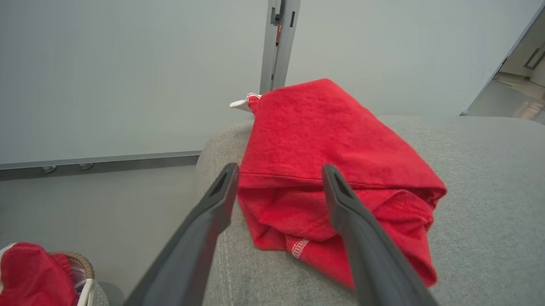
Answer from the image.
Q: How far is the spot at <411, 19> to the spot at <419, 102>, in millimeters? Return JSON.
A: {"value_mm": 355}
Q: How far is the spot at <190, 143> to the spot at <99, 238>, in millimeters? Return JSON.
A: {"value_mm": 338}
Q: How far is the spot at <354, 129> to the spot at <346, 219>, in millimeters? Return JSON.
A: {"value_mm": 108}
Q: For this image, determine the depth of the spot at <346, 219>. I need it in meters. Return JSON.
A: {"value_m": 0.078}
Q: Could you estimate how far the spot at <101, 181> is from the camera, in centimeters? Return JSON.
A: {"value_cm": 63.8}
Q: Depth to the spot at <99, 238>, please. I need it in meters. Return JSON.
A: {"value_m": 0.506}
